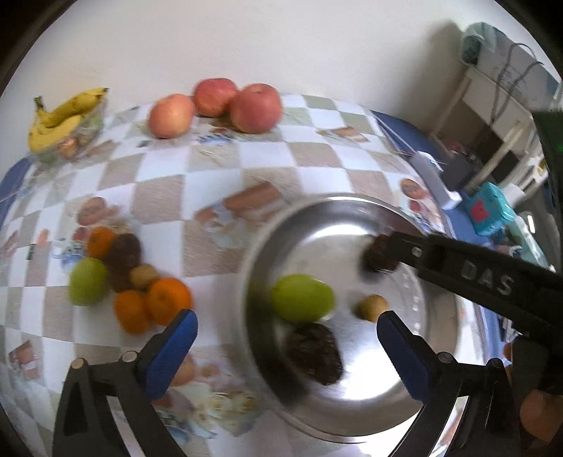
**How far do you reckon the green fruit at <303, 297> is from the steel bowl at <355, 211> (meters)?**
0.117

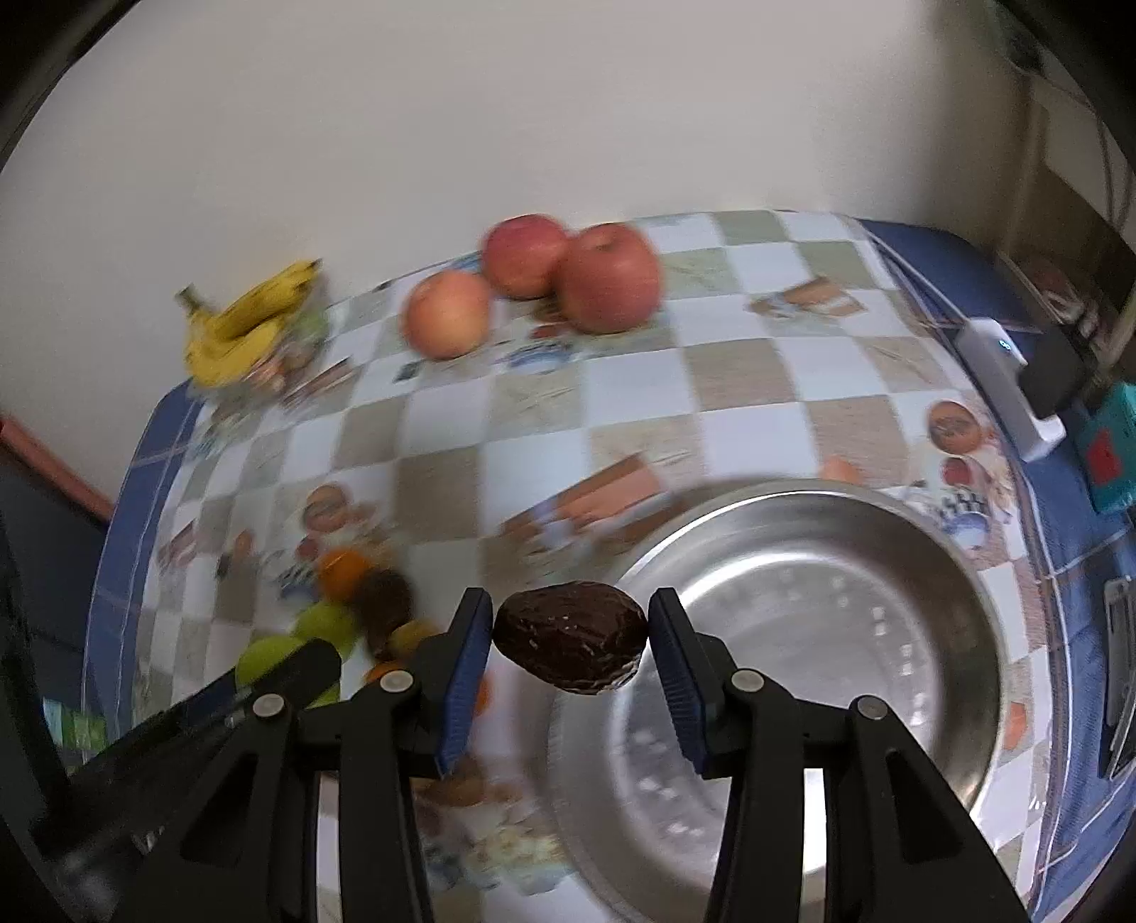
**How far do you reckon the steel bowl at <817, 640> is from the checkered cloth at <746, 370> (meters)?**
0.165

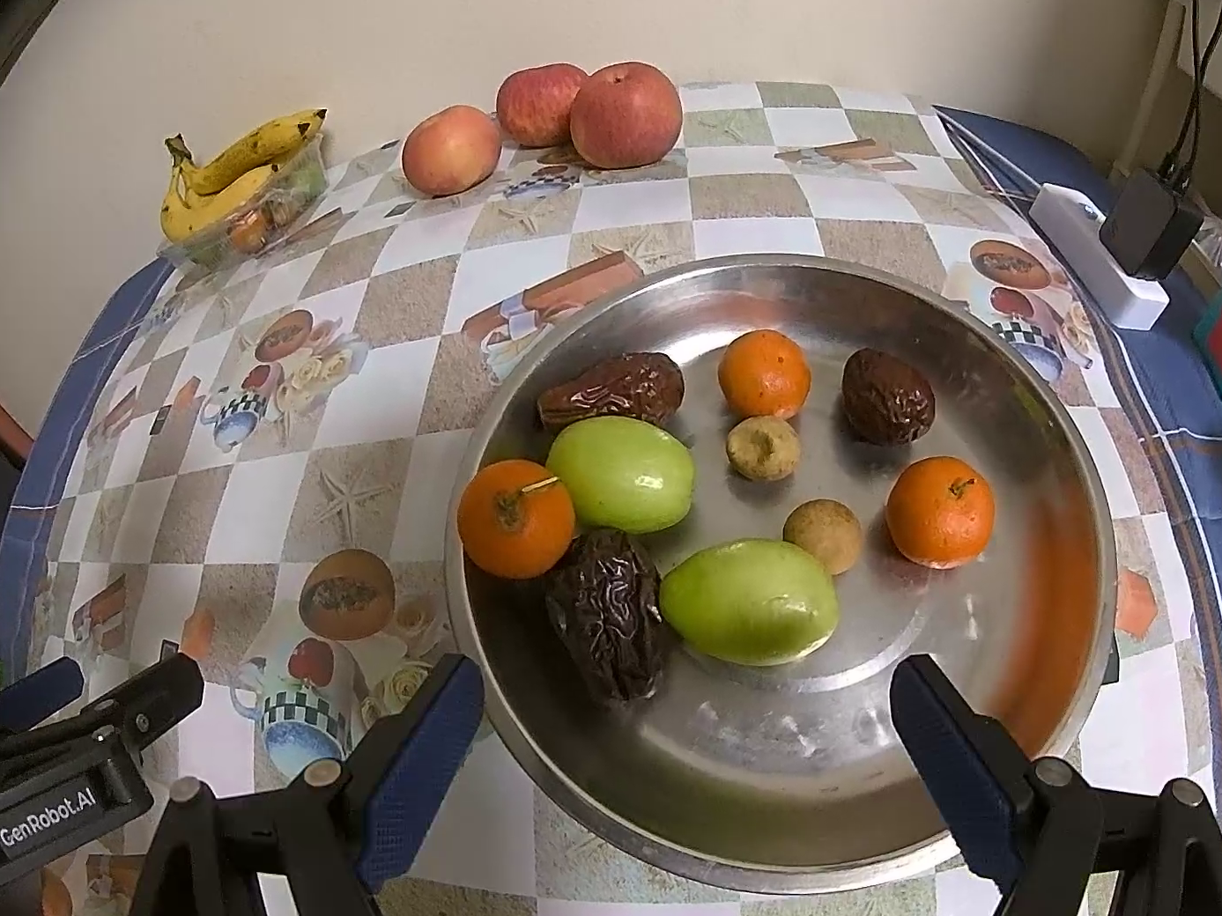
**How far do you reckon the wrinkled dark date at <611, 616> is from the green fruit at <750, 603> (meters)?**
0.041

